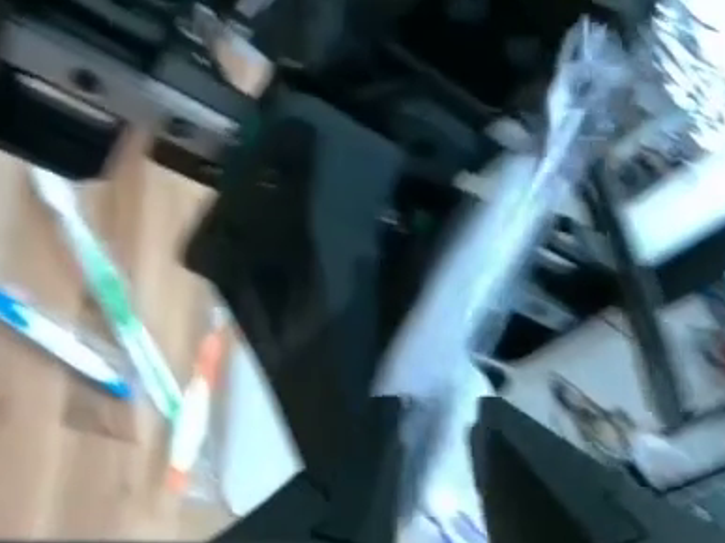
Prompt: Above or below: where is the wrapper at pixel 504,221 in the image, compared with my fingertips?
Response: above

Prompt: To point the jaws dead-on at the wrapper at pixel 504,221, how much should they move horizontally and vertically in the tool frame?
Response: right by 1.3 cm / up by 3.2 cm

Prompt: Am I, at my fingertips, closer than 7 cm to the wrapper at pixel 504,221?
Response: yes

